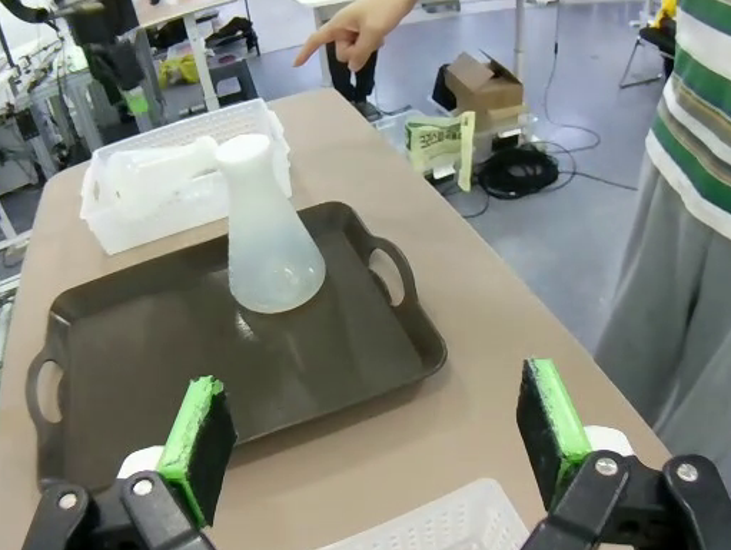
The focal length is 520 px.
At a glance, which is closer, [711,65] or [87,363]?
[711,65]

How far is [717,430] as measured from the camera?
543 mm

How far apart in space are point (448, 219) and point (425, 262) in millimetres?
81

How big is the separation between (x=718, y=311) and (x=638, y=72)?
324.6cm

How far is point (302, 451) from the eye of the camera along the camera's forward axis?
41.1 cm

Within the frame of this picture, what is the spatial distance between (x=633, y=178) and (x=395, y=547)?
2262mm

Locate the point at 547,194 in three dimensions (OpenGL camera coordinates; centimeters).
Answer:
(76.6, 33.8, -207.9)

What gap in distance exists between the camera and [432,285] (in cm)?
53.8

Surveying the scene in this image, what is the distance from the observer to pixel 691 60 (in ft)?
1.42

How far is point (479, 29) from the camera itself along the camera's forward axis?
4.01 meters

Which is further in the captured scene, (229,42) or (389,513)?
(229,42)

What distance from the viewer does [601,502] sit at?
0.08 meters

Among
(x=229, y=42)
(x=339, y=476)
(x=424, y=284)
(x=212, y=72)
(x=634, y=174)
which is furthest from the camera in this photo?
(x=229, y=42)

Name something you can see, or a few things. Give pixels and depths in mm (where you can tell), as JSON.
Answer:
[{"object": "tray", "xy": [193, 365]}, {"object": "standing flask", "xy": [263, 249], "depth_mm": 479}]

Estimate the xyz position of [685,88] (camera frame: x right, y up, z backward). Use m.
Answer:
(0.346, 0.199, -0.458)

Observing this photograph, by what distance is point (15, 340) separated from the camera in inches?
21.39

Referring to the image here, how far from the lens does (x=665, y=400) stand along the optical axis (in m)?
0.70

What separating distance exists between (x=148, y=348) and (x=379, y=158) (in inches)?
16.50
